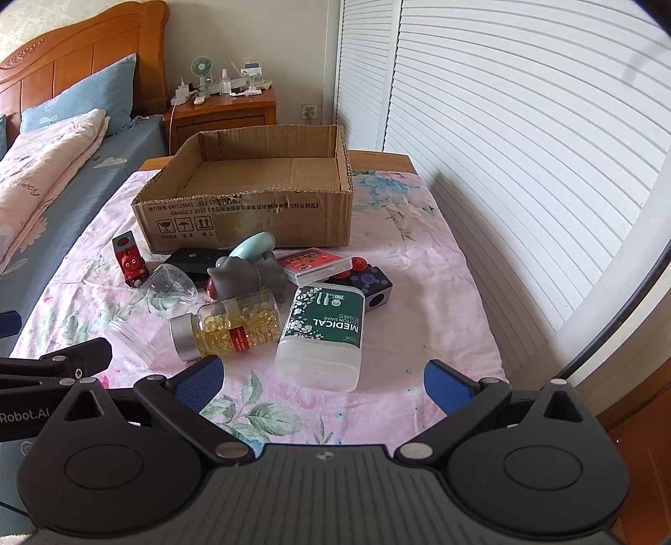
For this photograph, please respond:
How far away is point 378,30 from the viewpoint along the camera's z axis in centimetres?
74.9

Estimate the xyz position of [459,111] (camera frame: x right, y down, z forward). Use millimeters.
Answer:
(261, -344, 496)

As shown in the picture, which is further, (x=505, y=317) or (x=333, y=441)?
(x=505, y=317)

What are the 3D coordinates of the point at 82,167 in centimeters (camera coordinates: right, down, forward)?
(-82.0, -40.8, 76.3)

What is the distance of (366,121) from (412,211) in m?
0.817

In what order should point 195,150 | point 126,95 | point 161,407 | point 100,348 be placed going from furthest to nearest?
point 126,95 → point 195,150 → point 100,348 → point 161,407

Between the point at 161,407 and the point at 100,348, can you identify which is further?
the point at 100,348

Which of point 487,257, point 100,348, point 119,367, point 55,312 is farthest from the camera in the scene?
point 487,257

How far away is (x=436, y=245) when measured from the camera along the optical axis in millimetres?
371

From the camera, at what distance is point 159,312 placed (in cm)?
29.6

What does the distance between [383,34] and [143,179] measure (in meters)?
0.821

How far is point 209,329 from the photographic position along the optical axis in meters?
0.240

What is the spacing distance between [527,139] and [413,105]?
39.4 centimetres

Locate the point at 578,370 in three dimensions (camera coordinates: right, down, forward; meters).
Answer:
(0.333, 0.108, 0.299)

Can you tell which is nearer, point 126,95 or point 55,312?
point 55,312

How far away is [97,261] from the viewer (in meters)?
0.344

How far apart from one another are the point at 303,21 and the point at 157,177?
138.9 centimetres

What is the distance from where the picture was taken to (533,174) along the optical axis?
36.1cm

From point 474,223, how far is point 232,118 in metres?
1.028

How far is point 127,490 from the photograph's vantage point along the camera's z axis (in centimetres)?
3.8

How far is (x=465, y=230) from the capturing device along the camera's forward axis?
56.9 cm

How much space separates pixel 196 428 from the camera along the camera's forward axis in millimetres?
62

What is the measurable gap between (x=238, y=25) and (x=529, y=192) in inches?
58.71
